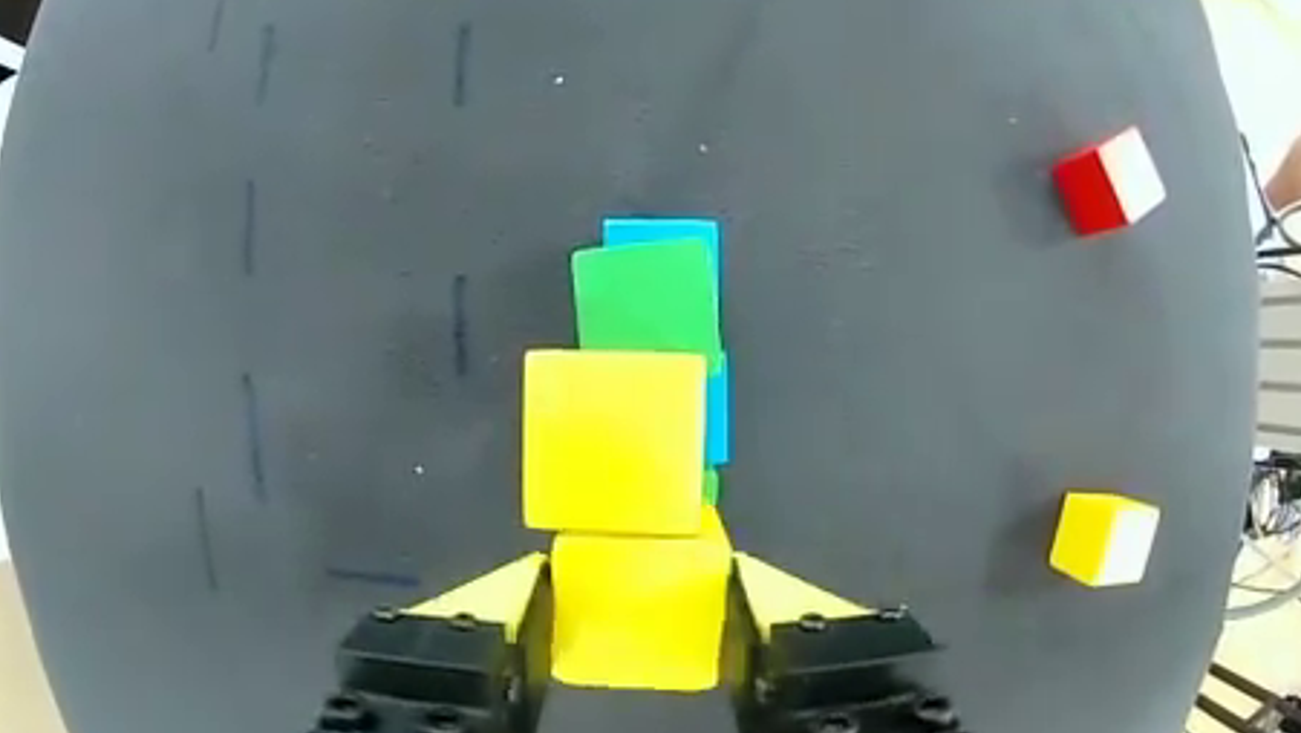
The yellow cube located at column 612, row 419 measures 1.2 inches across.
The distance between the camera and the green cube located at column 644, row 292 comes out to 5.1 inches.
Measured in 3D, the distance from the yellow cube located at column 612, row 419 to the green cube located at column 644, row 292 is 1.5 inches.
From the viewpoint of this photo, the yellow cube located at column 612, row 419 is 3.9 inches away.
